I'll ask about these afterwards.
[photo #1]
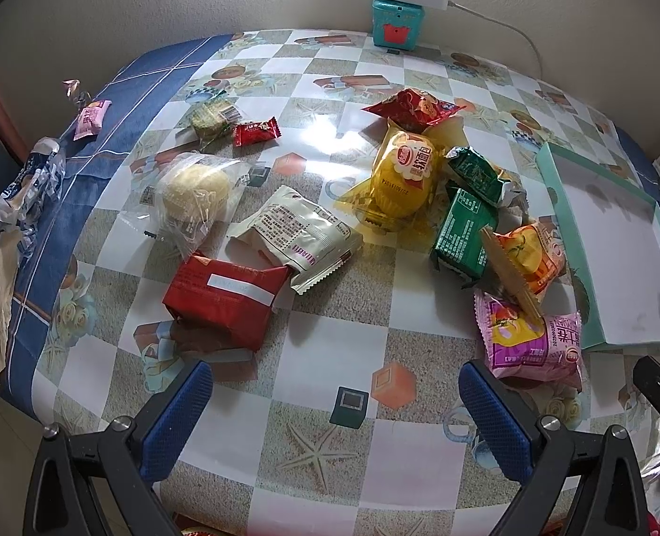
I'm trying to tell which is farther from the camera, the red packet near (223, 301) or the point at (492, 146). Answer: point at (492, 146)
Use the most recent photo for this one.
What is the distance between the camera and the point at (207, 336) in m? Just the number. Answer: 0.186
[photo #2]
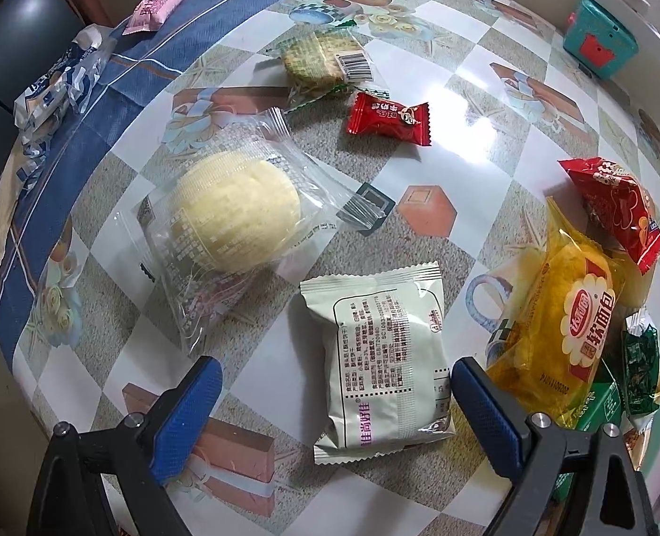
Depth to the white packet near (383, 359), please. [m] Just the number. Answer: 0.109
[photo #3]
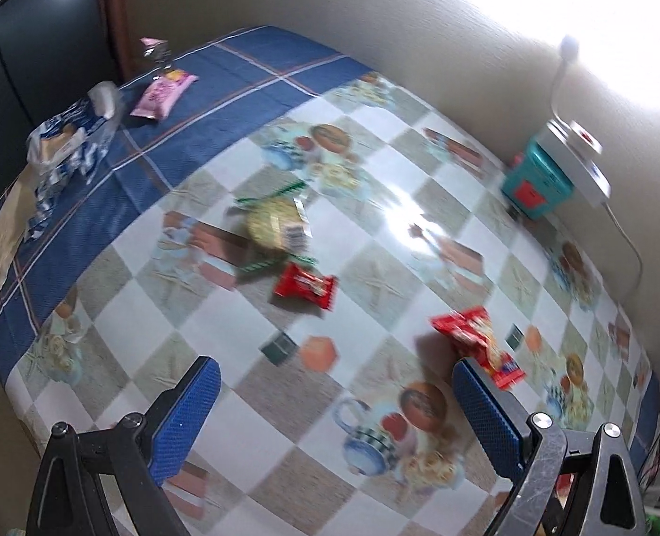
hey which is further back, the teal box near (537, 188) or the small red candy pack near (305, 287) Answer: teal box
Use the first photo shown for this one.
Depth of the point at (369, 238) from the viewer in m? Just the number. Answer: 0.219
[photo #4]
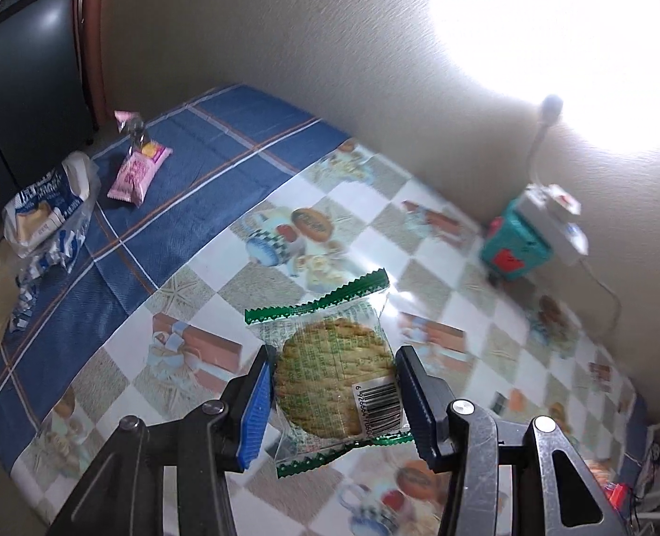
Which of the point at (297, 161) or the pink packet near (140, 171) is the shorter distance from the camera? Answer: pink packet near (140, 171)
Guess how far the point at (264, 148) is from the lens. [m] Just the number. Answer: 0.389
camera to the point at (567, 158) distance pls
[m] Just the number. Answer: 0.263
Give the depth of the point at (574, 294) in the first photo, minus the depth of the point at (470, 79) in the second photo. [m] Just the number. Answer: 0.039
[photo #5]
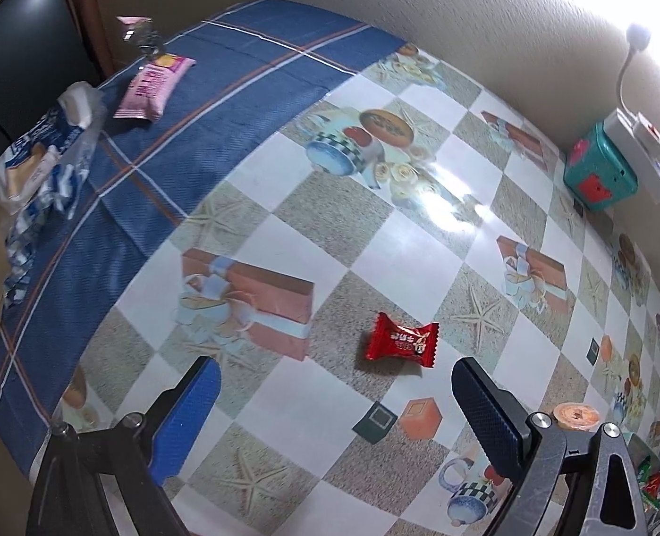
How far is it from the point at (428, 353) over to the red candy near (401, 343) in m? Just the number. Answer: 0.021
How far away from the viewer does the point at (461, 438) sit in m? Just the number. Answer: 0.164
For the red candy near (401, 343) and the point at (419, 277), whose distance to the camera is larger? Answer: point at (419, 277)
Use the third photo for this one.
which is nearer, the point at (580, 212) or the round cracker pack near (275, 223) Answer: round cracker pack near (275, 223)
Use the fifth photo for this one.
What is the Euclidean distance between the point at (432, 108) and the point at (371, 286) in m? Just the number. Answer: 0.209
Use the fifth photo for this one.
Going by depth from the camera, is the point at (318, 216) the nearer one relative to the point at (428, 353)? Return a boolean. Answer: False
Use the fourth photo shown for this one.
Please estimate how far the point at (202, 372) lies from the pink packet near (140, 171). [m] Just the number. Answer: 0.246
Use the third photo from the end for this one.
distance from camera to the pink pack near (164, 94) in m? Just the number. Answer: 0.272
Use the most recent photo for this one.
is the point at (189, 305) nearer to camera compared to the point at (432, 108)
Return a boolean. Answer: True
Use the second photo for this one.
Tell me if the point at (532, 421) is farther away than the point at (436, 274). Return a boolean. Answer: False
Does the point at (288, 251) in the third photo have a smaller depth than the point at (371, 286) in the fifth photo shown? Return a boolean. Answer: False
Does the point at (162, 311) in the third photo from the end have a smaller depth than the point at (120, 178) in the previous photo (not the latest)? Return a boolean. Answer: True
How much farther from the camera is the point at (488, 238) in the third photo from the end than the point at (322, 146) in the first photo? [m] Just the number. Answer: 0.044
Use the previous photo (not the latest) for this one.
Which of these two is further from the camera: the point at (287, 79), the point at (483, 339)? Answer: point at (287, 79)
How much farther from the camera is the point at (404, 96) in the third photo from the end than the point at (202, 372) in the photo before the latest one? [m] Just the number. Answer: 0.151
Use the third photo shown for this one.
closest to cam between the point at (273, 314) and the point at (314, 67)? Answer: point at (273, 314)
